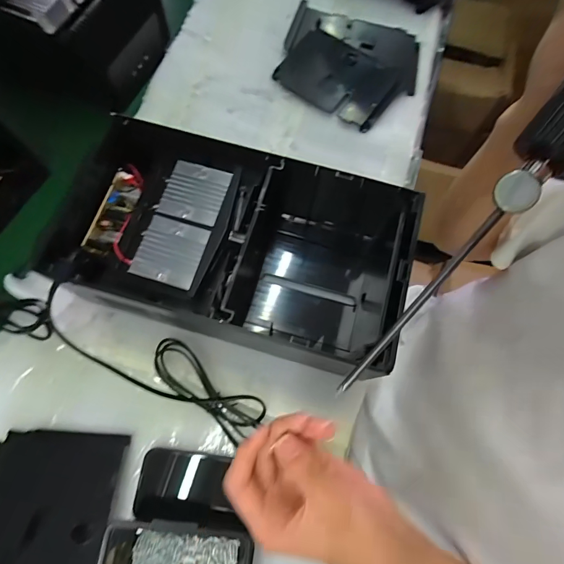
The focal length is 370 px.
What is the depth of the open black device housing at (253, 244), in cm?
43.1
